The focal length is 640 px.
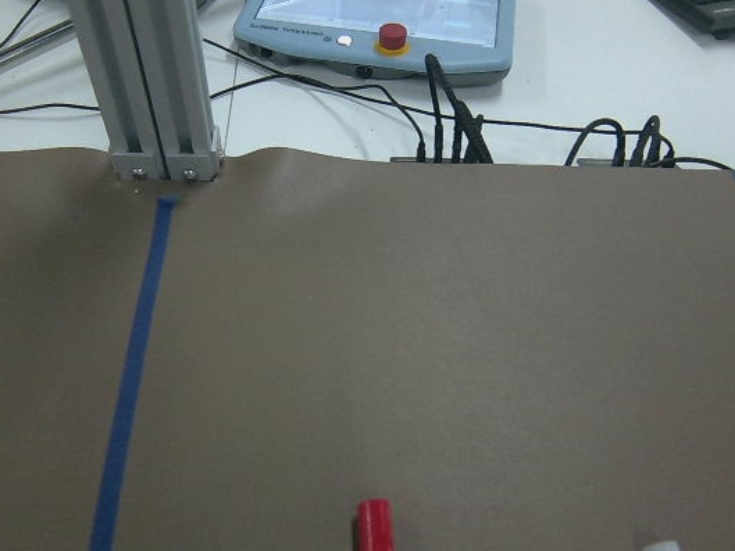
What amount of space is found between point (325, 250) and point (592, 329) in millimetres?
166

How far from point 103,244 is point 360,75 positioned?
0.387 m

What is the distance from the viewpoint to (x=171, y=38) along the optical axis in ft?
1.155

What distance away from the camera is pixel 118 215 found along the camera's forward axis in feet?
1.343

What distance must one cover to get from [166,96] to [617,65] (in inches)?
22.11

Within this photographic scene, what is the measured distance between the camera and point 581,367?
14.32 inches

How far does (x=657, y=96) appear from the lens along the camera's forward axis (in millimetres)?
718

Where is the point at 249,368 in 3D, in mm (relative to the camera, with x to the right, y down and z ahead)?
(-64, 51, 348)

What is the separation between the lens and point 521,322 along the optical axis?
0.380m

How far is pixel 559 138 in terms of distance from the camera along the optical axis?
2.164ft

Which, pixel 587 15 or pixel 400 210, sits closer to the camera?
pixel 400 210

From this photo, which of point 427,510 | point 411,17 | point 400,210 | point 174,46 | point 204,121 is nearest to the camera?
point 427,510

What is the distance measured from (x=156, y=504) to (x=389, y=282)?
181 millimetres

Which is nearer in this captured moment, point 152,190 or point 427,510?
point 427,510

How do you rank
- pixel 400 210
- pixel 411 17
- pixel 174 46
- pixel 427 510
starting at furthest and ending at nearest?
pixel 411 17, pixel 400 210, pixel 174 46, pixel 427 510

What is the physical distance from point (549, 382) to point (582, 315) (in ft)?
0.178

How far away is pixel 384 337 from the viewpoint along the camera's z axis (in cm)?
36.7

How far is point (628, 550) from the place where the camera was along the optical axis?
0.302 meters

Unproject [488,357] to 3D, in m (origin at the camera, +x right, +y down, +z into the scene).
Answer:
(0.068, 0.046, 0.363)

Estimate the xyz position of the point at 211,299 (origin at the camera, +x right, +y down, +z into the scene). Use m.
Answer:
(-0.091, 0.014, 0.375)

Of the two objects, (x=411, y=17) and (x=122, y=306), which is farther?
(x=411, y=17)

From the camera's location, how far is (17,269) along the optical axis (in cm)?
37.8

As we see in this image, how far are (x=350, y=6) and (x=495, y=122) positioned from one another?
0.728 ft
